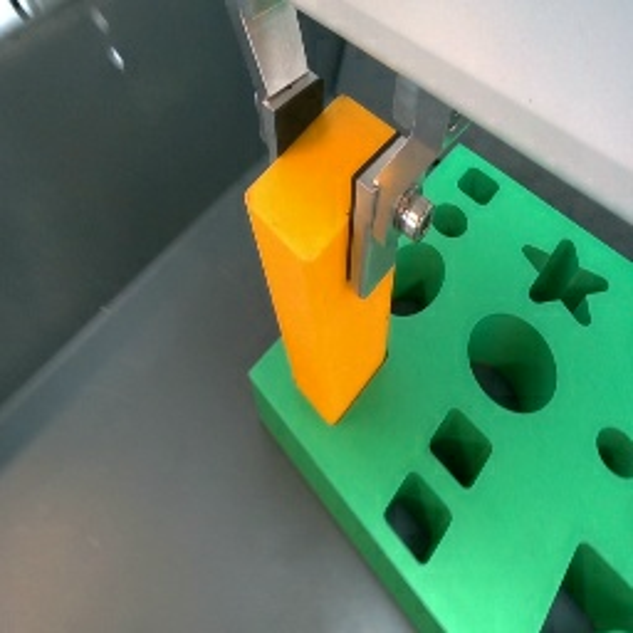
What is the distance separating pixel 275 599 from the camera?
0.748 feet

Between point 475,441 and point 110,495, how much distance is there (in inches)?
9.25

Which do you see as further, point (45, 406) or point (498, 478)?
point (45, 406)

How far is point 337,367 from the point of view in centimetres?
17.7

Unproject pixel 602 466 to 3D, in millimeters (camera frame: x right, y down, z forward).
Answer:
(161, 62, 210)

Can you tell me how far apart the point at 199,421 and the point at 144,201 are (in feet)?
0.466

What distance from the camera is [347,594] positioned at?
229 mm

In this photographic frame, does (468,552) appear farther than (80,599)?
No

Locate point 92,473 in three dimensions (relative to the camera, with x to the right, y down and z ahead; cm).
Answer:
(-14.7, 8.0, 25.9)

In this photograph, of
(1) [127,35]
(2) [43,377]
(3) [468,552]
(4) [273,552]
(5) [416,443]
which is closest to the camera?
(3) [468,552]

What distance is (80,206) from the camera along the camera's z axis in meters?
0.277

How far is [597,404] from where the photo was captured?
0.739 ft

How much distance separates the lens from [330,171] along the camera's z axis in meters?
0.126

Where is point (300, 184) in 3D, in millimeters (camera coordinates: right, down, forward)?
(-3, -32, 126)

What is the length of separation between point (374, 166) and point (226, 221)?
0.260 meters

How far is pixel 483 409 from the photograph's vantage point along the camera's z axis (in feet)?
0.737

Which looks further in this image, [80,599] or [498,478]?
[80,599]

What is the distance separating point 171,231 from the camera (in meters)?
0.337

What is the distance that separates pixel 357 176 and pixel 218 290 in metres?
0.225

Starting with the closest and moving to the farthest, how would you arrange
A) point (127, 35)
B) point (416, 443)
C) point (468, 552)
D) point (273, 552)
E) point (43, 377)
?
point (468, 552)
point (416, 443)
point (273, 552)
point (127, 35)
point (43, 377)

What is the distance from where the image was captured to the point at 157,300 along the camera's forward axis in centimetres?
31.9

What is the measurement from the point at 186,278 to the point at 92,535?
0.158 meters

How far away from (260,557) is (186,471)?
67 millimetres
